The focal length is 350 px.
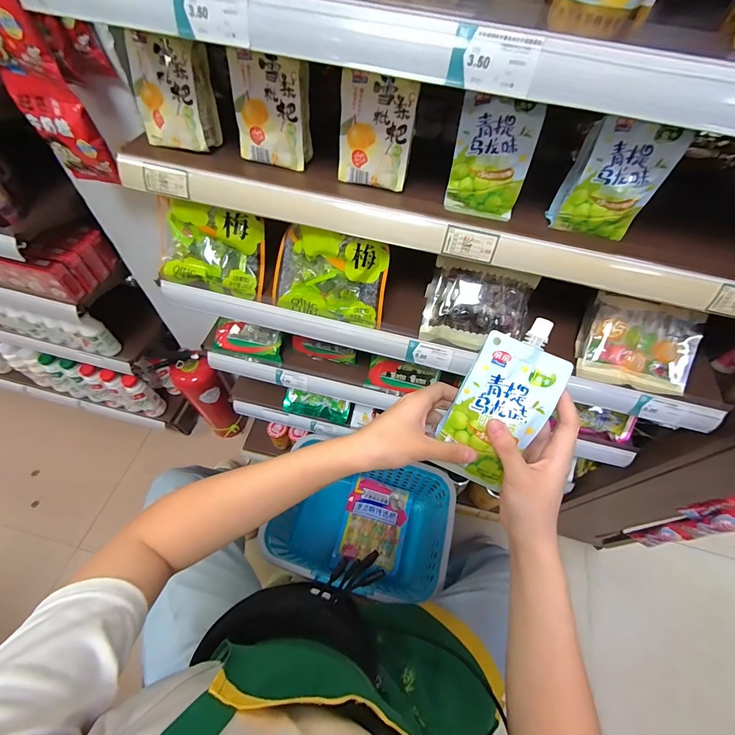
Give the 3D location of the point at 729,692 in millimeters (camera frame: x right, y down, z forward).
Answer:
(1041, 934, 1021)

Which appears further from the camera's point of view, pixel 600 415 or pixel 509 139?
pixel 600 415

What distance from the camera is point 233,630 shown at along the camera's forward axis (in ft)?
1.511

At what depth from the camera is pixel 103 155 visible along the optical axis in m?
0.492

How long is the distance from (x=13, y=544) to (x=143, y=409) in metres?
0.981

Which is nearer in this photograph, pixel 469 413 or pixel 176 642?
pixel 469 413

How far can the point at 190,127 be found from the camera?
444 millimetres

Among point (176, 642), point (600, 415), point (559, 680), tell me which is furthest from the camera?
point (600, 415)

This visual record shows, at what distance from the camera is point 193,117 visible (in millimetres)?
435

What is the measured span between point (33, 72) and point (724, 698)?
2021mm

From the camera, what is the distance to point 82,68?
45.1 centimetres

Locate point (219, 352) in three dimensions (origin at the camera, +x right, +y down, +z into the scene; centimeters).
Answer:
(-30.8, -3.1, 73.8)

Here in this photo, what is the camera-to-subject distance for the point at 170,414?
1.154 meters

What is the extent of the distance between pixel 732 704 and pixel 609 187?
5.002 ft

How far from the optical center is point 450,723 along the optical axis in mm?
501

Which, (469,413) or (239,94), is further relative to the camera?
(239,94)

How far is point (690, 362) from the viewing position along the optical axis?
52.4 cm

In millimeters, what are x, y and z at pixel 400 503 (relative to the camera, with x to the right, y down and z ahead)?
(88, 365, 951)

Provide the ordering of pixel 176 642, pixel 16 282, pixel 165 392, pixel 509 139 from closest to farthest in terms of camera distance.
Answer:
pixel 509 139 < pixel 176 642 < pixel 16 282 < pixel 165 392

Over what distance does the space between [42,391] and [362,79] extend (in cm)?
140.5

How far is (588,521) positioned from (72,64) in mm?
1518

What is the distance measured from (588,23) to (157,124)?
47.4 cm

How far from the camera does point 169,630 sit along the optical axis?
0.528 metres
